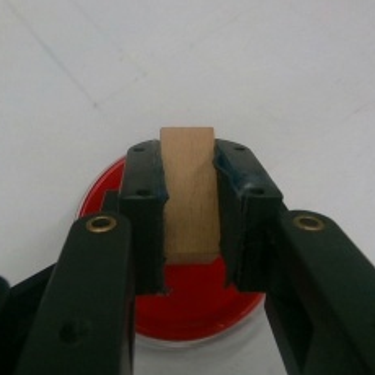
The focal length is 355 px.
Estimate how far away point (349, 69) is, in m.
0.17
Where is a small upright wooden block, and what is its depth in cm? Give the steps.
Location: (188, 194)
Edge pixels: (187, 128), (193, 263)
Size in the image = √((193 - 187)² + (263 - 128)²) = 135 px
Real size ≈ 4.2 cm
Distance = focal length × real size / size in the image = 355 × 4.2 / 135 = 11.0 cm
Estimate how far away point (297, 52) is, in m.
0.18
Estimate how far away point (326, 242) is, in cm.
7.2
